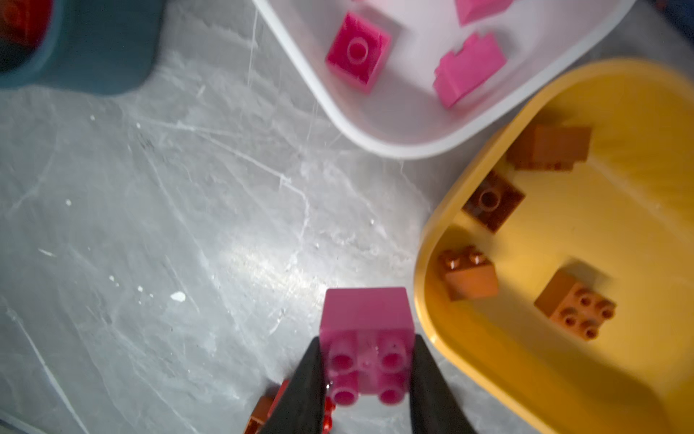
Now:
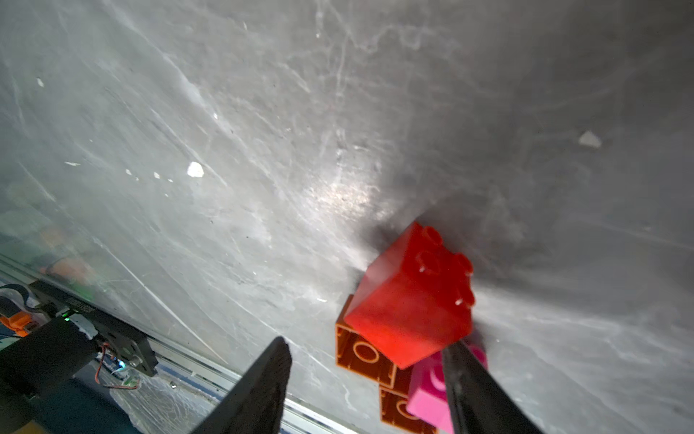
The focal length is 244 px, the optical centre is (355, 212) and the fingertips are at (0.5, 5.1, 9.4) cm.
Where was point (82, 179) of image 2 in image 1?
[49, 266]
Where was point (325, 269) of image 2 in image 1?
[247, 376]
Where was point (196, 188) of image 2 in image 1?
[171, 306]
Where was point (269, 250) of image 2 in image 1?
[210, 357]
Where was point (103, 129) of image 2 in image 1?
[109, 247]
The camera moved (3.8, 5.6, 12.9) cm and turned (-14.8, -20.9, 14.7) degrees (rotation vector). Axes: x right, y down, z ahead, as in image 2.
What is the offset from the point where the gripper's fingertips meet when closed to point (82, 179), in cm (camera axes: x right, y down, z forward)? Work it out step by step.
Same point in image 1: (49, 266)
Lens distortion: small
Without the rotation = (49, 266) rotated by (14.8, 20.9, -14.7) degrees = (226, 240)
Shift in x = 226 − 82 = 144 px
Pixels from centre = 226 − 355 = -129 px
Depth = (focal length × move right − pixels from centre × move ahead) ÷ shift = (244 × 3.8 − (-129) × 12.9) ÷ 144 = (927.2 − (-1664.1)) ÷ 144 = 2591.3 ÷ 144 = 18.0 cm
Right of the camera ≈ -20.3 cm
Down from the camera ≈ -2.2 cm
Offset = (right, down, depth) − fingertips = (-20.3, -2.2, 18.0) − (0.5, 5.1, 9.4) = (-20.8, -7.3, 8.6) cm
Between the fingers? no
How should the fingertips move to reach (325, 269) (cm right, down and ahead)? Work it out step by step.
Same point in image 1: (247, 376)
Lens distortion: small, but non-square pixels can throw off triangulation
Depth ≈ 13.5 cm
Right of the camera ≈ -1.6 cm
Down from the camera ≈ 3.0 cm
Offset = (right, down, depth) − fingertips = (-1.6, 3.0, 13.5) − (0.5, 5.1, 9.4) = (-2.1, -2.1, 4.1) cm
Between the fingers? no
